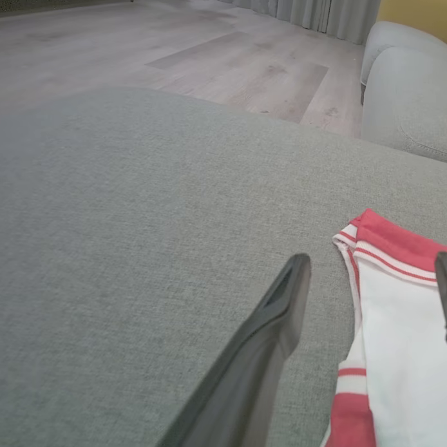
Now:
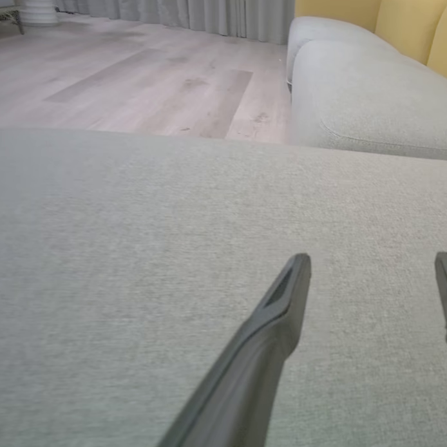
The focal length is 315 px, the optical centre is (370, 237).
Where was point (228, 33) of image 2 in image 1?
[310, 26]
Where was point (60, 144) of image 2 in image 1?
[205, 112]
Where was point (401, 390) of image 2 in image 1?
out of view
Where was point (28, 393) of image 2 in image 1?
[215, 291]
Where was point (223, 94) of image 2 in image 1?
[300, 84]
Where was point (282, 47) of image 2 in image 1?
[358, 47]
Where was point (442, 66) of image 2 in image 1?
out of view
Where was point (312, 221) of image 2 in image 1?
[406, 211]
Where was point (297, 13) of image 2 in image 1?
[380, 18]
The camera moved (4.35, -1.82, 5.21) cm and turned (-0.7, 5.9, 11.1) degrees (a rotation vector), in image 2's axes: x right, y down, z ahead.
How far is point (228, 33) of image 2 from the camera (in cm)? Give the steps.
In image 1: (310, 26)
Lens distortion: too large to triangulate
Depth ≈ 300.7 cm
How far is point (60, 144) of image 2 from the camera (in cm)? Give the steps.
In image 1: (205, 112)
Lens distortion: too large to triangulate
Depth ≈ 29.0 cm
